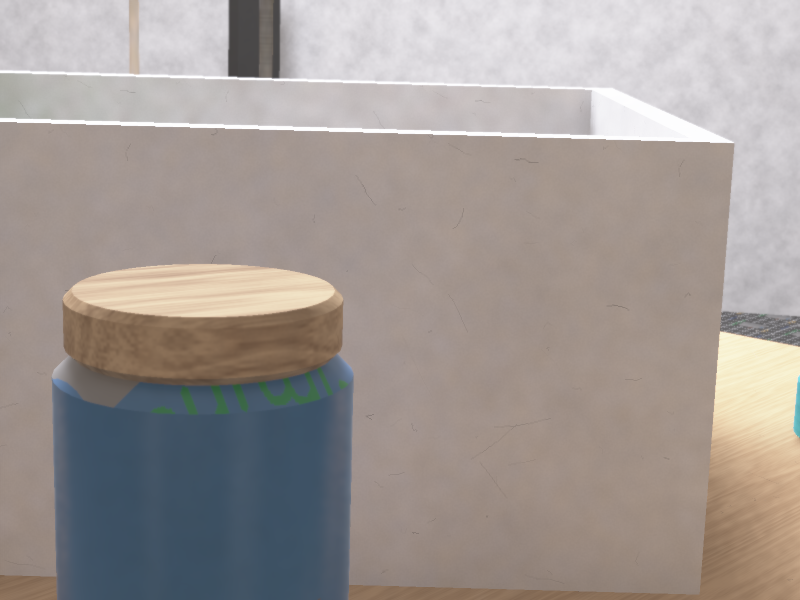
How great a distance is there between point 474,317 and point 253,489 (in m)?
0.217

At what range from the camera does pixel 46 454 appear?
525mm

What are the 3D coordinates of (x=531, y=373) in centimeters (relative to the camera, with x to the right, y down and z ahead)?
(4.8, 2.7, 51.8)

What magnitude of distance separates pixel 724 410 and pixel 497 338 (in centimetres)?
30.4

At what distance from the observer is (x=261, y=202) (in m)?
0.505

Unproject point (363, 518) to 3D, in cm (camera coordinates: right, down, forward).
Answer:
(-1.4, 8.1, 53.0)

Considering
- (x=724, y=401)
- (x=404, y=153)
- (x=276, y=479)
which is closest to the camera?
(x=276, y=479)

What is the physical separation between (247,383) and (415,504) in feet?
0.761

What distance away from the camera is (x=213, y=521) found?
30.6cm

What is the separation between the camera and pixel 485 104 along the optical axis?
30.81 inches

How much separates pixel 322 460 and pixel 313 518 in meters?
0.013

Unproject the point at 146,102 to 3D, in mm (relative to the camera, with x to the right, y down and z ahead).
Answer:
(-140, -109, 783)

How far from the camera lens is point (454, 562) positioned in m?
0.533

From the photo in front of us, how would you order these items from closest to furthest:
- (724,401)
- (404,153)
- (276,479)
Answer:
(276,479)
(404,153)
(724,401)

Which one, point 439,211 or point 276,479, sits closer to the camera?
point 276,479

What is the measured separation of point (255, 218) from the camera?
19.93 inches

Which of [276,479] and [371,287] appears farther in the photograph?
[371,287]

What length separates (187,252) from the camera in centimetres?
50.9

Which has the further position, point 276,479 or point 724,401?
point 724,401

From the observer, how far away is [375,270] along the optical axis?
20.08 inches

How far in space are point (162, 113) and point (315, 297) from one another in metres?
0.484

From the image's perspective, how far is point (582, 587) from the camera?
0.535 metres

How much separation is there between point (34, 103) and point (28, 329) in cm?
30.1
